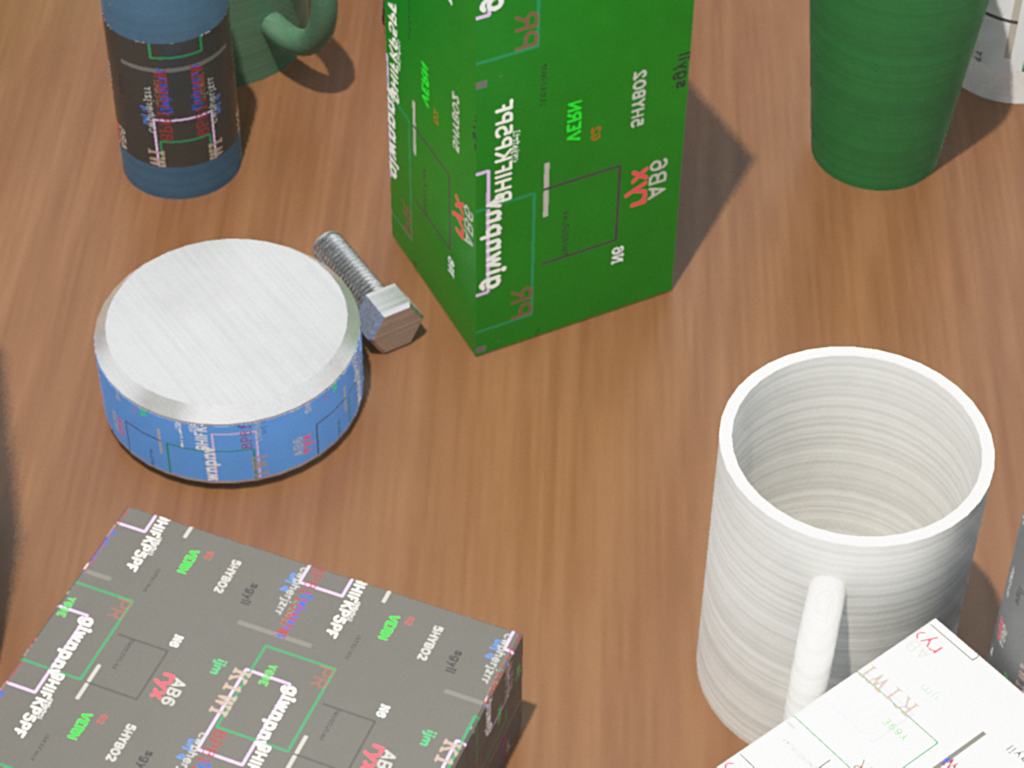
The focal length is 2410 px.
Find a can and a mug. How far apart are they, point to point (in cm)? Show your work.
Can: pixel (230, 360), depth ≈ 75.8 cm
Mug: pixel (841, 477), depth ≈ 71.0 cm
Offset across the image ≈ 18.8 cm
Depth offset = 75.8 - 71.0 = 4.8 cm
Total distance = √(offset across the image² + depth offset²) = √(18.8² + 4.8²) = 19.4 cm
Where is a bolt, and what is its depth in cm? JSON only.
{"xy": [371, 297], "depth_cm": 80.3}
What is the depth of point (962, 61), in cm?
83.6
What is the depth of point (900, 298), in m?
0.83
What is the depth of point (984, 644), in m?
0.73
